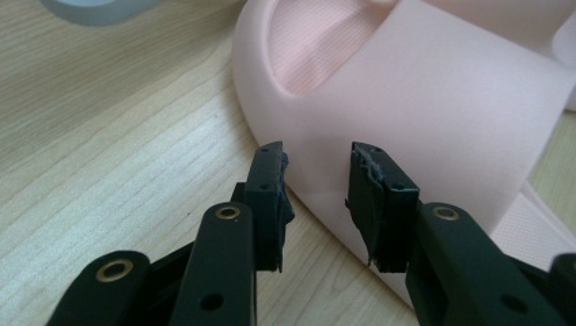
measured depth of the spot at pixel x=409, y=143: 3.6 inches.
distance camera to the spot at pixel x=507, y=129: 3.7 inches.
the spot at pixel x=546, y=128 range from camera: 3.6 inches.
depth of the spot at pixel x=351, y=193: 4.1 inches.
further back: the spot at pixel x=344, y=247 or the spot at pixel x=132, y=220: The spot at pixel x=344, y=247.
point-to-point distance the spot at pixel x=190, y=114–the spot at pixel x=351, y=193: 3.4 inches.
